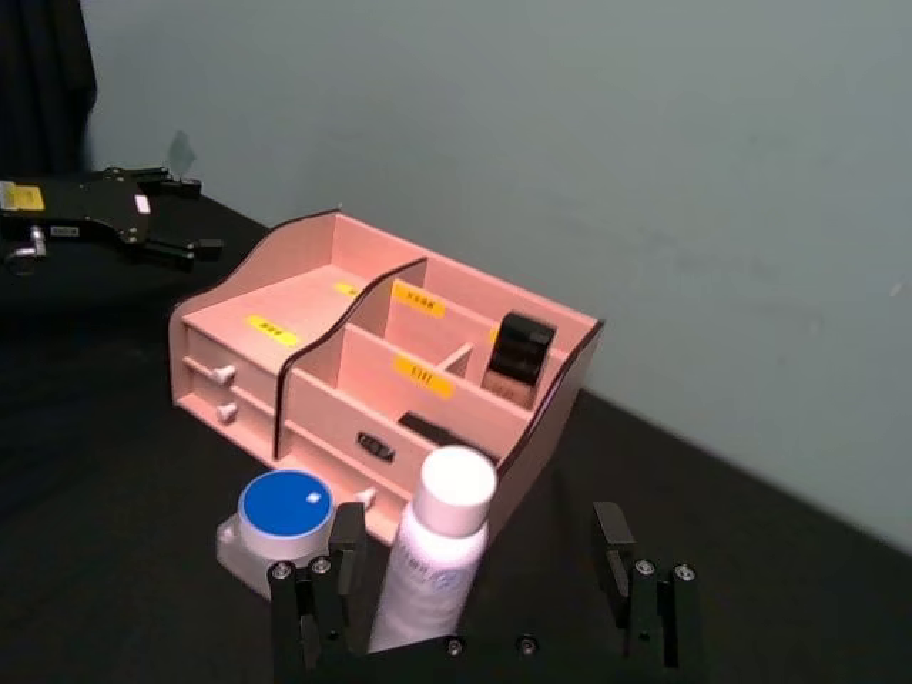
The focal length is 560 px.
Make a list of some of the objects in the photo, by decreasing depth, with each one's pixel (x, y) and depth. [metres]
1. black curtain: [47, 77], 0.888 m
2. pink storage box: [311, 354], 0.401 m
3. black rectangular object: [522, 344], 0.387 m
4. jar with blue lid: [281, 515], 0.324 m
5. white bottle: [438, 549], 0.255 m

